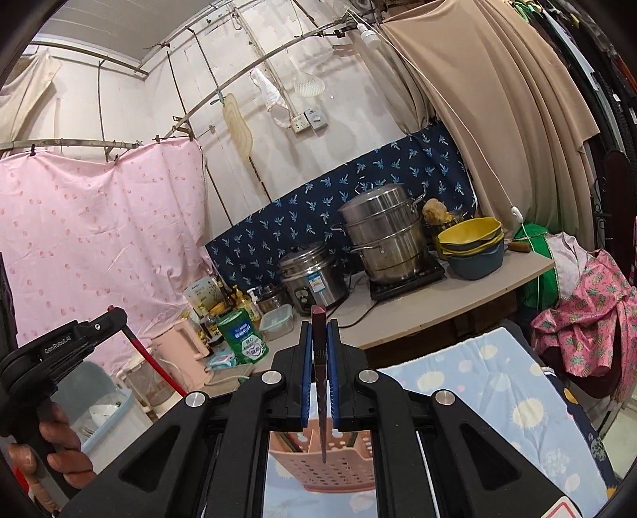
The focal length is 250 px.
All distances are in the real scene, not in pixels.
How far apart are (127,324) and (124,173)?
2.463 ft

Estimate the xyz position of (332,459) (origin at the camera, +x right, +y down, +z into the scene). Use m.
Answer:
(0.016, 0.248, 0.249)

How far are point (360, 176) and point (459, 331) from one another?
79.3 cm

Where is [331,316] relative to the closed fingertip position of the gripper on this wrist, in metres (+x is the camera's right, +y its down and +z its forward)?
(0.043, 0.152, 0.809)

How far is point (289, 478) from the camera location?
13.20 inches

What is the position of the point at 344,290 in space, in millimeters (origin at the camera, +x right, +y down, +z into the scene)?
(102, 95, 1053)

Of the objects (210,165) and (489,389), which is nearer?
(489,389)

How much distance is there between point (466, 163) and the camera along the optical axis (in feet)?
2.898

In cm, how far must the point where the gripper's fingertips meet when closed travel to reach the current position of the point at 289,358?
4.1

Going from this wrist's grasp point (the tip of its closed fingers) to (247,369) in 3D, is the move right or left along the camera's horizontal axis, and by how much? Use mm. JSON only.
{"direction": "left", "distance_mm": 243}

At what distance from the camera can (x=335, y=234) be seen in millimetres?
1205

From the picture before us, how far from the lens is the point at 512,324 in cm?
48.5

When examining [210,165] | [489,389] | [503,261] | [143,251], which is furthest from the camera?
[210,165]

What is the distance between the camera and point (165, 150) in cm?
105.7

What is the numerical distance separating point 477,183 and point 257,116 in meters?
1.195

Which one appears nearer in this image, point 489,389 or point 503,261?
point 489,389

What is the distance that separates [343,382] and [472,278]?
782 mm

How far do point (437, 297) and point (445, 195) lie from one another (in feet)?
1.735

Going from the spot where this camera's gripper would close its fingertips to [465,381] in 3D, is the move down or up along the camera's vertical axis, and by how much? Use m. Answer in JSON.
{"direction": "down", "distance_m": 0.191}

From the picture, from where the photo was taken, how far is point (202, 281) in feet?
4.163

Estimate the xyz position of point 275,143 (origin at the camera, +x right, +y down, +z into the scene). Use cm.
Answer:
(-24.4, -68.1, 122.0)

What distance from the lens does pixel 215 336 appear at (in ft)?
3.397

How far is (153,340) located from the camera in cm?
68.4

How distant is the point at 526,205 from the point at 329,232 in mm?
1016

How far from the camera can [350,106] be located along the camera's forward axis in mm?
1103

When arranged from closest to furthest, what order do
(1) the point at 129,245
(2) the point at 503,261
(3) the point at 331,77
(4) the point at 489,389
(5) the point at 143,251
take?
(4) the point at 489,389 < (2) the point at 503,261 < (1) the point at 129,245 < (5) the point at 143,251 < (3) the point at 331,77

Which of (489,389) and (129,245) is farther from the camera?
(129,245)
